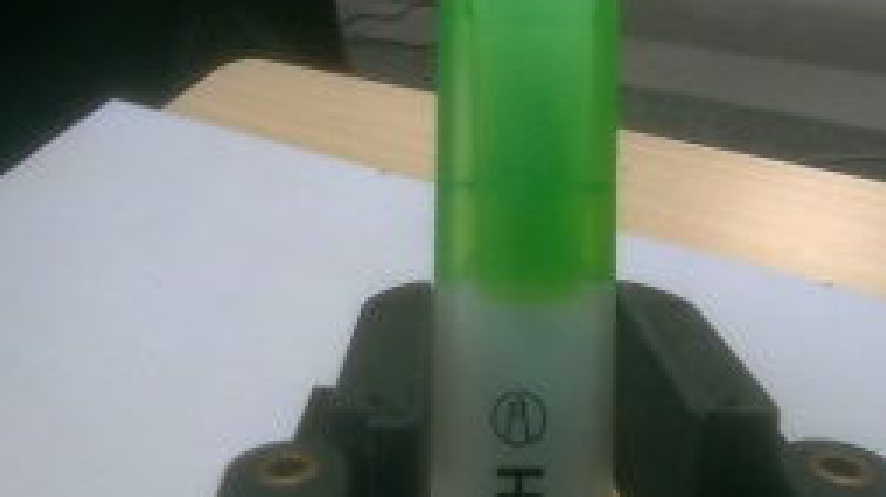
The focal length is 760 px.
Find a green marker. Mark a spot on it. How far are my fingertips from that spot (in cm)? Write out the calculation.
Where the fingertips would meet: pixel (514, 338), depth ≈ 11.2 cm
Green marker: pixel (530, 29), depth ≈ 8.5 cm
Forward = object depth − fingertip depth = 8.5 − 11.2 = -2.7 cm
Right of the fingertips ≈ 0.0 cm
Down from the fingertips ≈ -3.6 cm
Distance = √(forward² + right² + down²) = √((-2.7)² + 0.0² + (-3.6)²) = 4.5 cm
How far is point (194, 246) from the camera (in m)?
0.344
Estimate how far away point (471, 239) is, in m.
0.085
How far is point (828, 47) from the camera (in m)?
1.691
